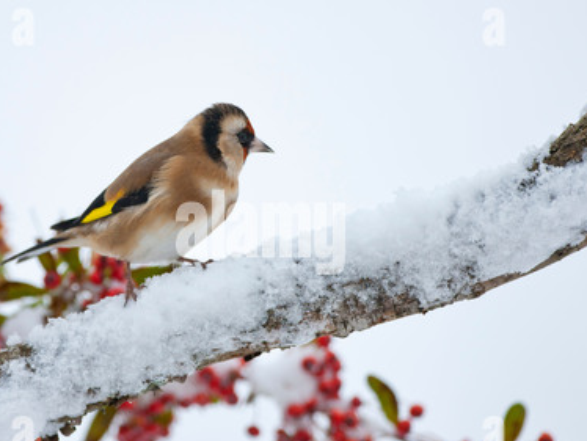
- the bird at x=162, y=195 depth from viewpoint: 18 in
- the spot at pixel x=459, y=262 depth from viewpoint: 14 in
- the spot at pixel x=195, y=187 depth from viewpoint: 18 in
